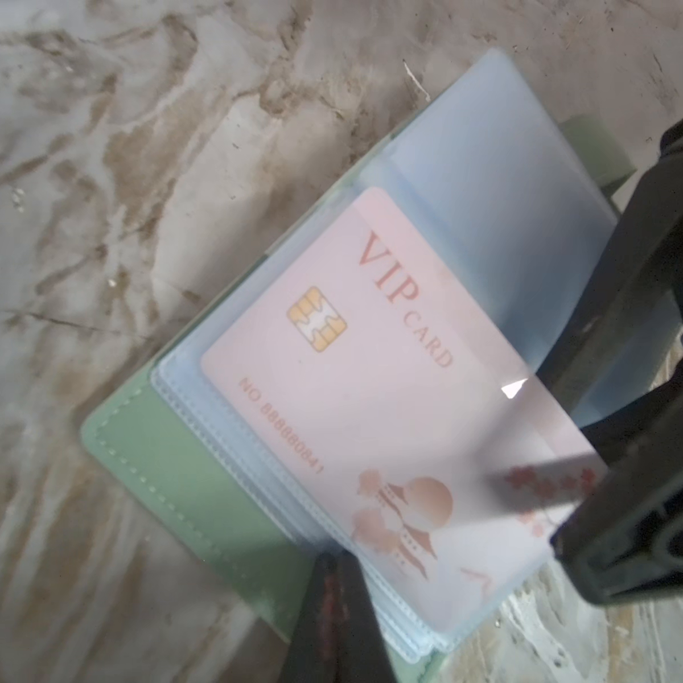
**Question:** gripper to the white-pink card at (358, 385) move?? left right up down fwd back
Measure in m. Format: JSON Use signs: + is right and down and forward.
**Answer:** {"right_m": 0.006, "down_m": -0.045, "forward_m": 0.012}

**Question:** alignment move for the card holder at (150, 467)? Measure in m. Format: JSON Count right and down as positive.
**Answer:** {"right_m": -0.041, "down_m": -0.027}

